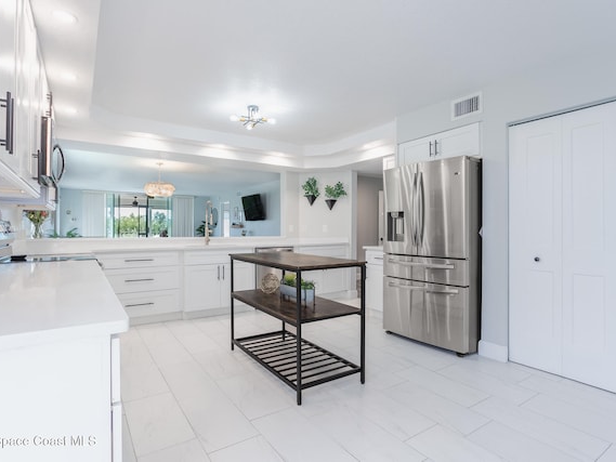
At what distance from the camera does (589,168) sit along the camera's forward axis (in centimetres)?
264

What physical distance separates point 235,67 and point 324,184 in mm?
3217

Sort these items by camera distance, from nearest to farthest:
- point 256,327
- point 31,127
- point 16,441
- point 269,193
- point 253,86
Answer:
point 16,441, point 31,127, point 253,86, point 256,327, point 269,193

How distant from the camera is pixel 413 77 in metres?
3.01

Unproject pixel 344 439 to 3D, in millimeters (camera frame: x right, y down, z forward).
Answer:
(196, 1129, 1892)

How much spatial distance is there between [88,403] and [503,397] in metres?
2.53

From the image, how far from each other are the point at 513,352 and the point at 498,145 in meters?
1.79

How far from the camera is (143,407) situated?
2.20 meters

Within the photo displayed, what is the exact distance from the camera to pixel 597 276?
2592 mm

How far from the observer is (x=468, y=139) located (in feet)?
11.0

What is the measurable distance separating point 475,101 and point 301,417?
305cm

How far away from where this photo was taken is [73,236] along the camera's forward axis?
486 cm

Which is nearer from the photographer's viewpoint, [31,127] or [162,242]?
[31,127]

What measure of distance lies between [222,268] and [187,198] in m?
7.65

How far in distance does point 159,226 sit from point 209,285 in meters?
7.58

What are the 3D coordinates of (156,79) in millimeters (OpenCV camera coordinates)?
(-1311, -1308, 2965)

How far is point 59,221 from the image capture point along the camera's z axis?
9.34m

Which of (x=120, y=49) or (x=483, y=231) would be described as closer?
(x=120, y=49)

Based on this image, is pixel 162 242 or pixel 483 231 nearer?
pixel 483 231

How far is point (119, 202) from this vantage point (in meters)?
10.3

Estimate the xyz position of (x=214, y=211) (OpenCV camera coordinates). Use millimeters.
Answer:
(-3050, -637, 11278)

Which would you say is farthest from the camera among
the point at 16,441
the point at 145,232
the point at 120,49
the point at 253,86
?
the point at 145,232

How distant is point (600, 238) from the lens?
2582 millimetres
